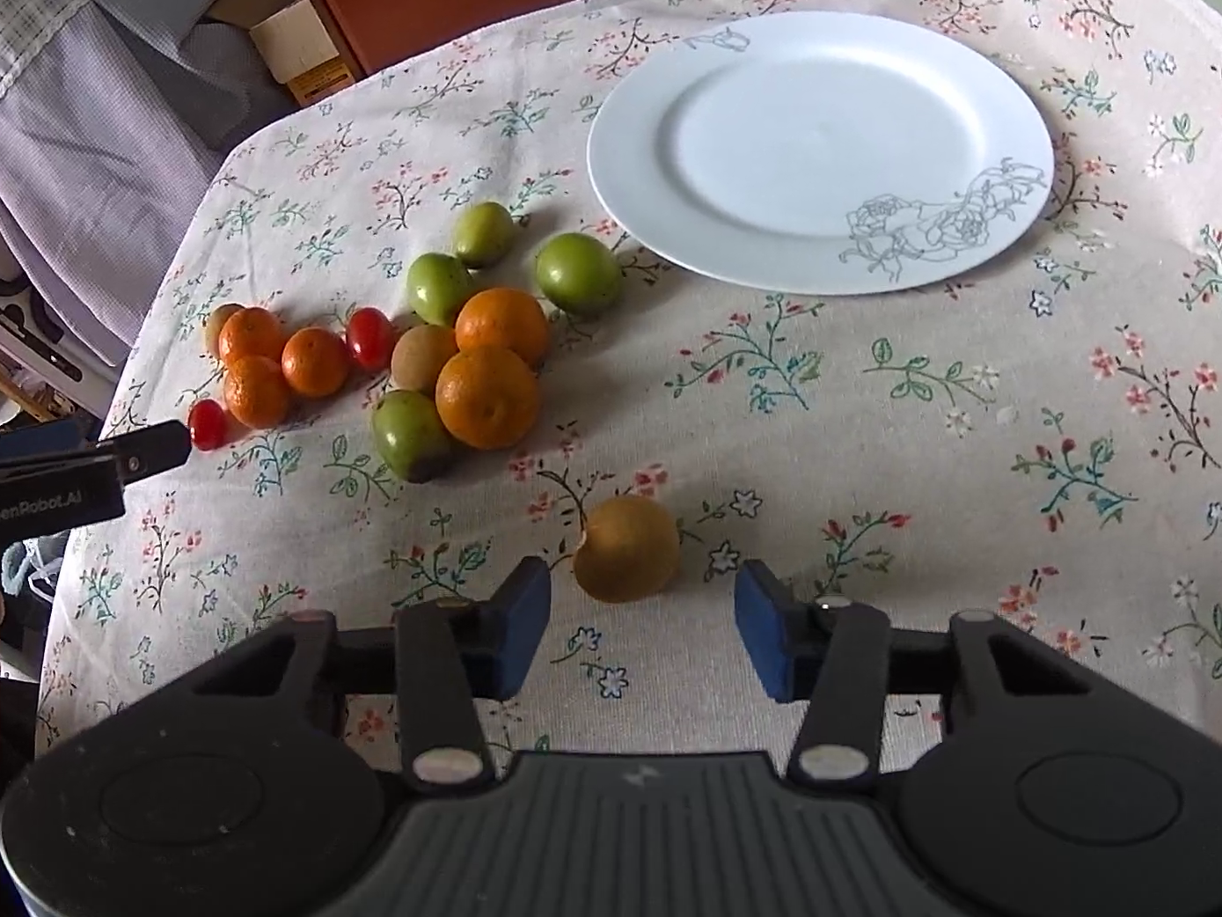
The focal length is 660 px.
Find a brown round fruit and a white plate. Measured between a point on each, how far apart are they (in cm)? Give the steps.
Brown round fruit: at (626, 560), depth ≈ 16.6 cm
White plate: at (807, 150), depth ≈ 25.9 cm
Difference across the image ≈ 16.9 cm
Depth difference = 25.9 − 16.6 = 9.3 cm
Straight-line distance = √(difference across the image² + depth difference²) = √(16.9² + 9.3²) = 19.3 cm
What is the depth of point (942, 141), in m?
0.24
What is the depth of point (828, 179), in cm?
24.7
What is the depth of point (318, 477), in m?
0.24
